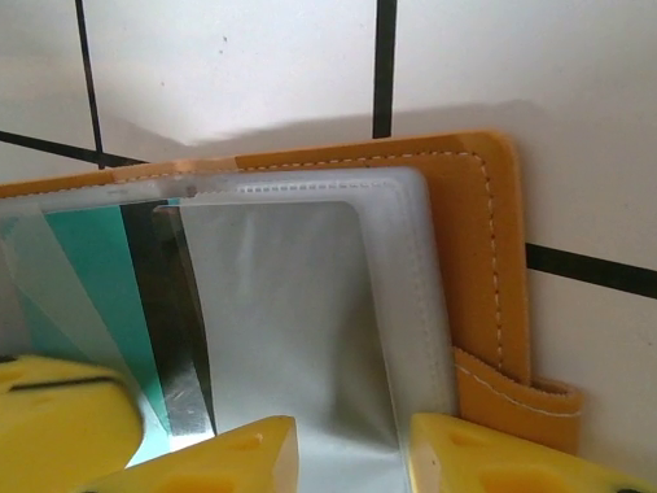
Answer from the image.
distance from camera to the spot at (18, 361)?
Looks like 12.7 centimetres.

Please report the distance between the lens and the spot at (341, 117).
9.4 centimetres, roughly.

Guess how far the spot at (113, 187) is from the lens.
11.5 centimetres, roughly.

In three-dimensional space, how far apart are the spot at (647, 458) and the spot at (4, 39)?
21.1 centimetres

Estimate depth: the spot at (647, 458).
It's roughly 7.4 centimetres from the lens.

Find the depth of the spot at (257, 142).
The depth is 11.0 centimetres.

Which sits further from the lens, the spot at (280, 279) or the spot at (4, 39)?
The spot at (4, 39) is further away.

What's the 3D distance the spot at (113, 187) to the spot at (257, 142)?
Approximately 3.4 centimetres.

